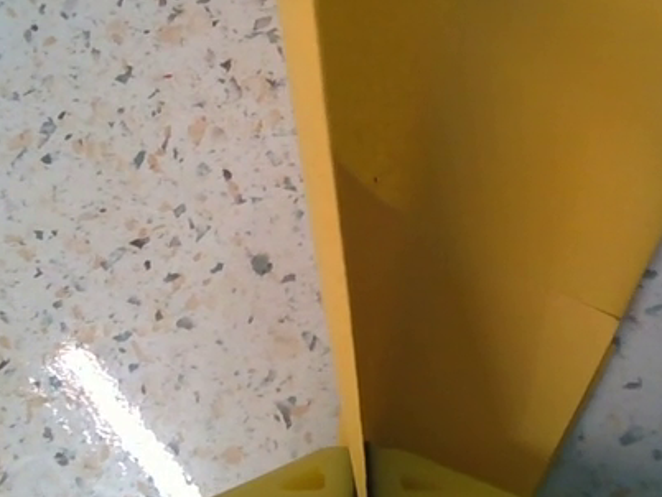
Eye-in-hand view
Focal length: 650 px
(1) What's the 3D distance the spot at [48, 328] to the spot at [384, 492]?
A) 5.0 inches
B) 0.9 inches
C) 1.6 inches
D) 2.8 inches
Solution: D
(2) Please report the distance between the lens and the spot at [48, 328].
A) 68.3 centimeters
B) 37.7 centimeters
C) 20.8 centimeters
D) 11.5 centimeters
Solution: D
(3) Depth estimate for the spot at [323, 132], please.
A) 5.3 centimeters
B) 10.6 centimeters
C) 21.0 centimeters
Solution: B
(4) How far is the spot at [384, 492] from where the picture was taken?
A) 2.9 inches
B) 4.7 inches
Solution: A
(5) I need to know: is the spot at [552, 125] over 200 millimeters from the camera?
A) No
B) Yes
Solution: A
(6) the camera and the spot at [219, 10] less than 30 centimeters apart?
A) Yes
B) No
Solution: A
